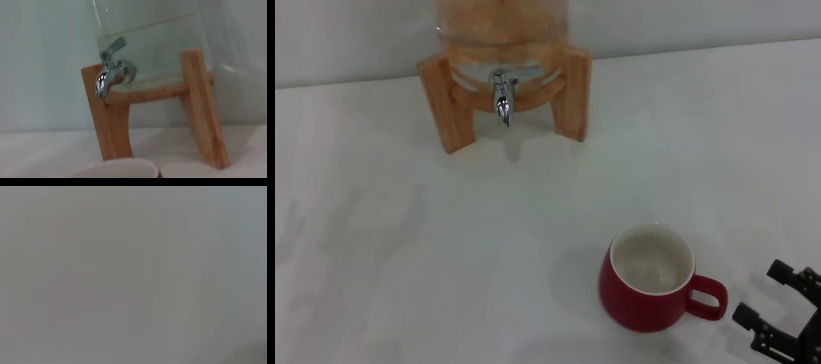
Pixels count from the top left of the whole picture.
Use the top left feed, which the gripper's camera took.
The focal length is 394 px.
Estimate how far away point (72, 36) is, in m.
0.78
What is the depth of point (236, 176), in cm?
43.2
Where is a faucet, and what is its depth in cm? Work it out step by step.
Location: (114, 69)
Edge pixels: (102, 51), (120, 83)
Apparent size = sqrt((120 - 102)^2 + (83 - 51)^2) = 37 px
Actual size ≈ 4.6 cm
Depth = focal length * actual size / apparent size = 394 * 4.6 / 37 = 49.0 cm
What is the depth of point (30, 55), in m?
0.87
